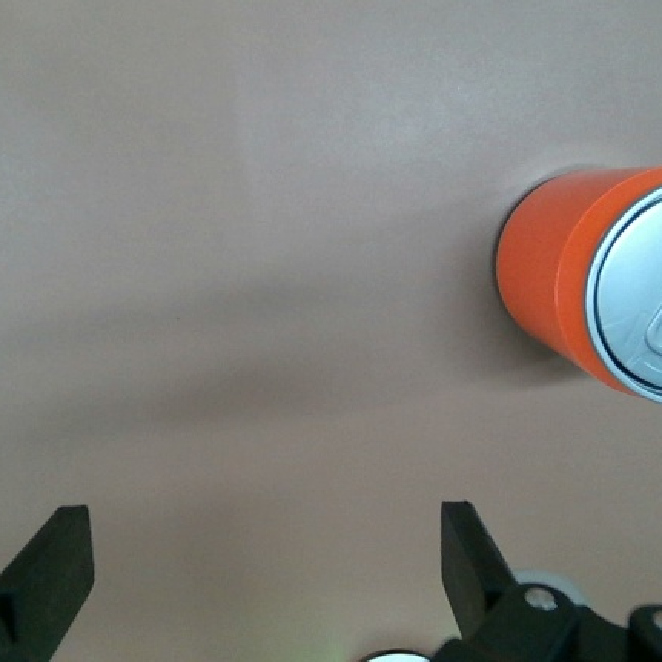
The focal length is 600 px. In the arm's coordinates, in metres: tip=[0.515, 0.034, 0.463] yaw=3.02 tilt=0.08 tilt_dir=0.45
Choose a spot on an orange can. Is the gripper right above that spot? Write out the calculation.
Orange can: pixel (652, 274)
Where the gripper would land: (322, 281)
Gap right in the image: about 0.237 m
Gap up in the image: about 0.032 m
Image right, in the arm's axes = (cos(yaw), sin(yaw)) = (cos(3.02), sin(3.02)) = (-0.993, 0.121)
Image up, in the arm's axes = (-sin(yaw), cos(yaw)) = (-0.121, -0.993)
Move = gap right * image right + gap up * image up = 0.237 * (-0.993, 0.121) + 0.032 * (-0.121, -0.993) = (-0.239, -0.003) m
Target = tip + move = (0.515, 0.034) + (-0.239, -0.003) = (0.276, 0.031) m
Distance to move = sqrt((-0.239)^2 + (-0.003)^2) = 0.239 m
Lined up (within 0.02 m)? 0.239 >= 0.02, so no
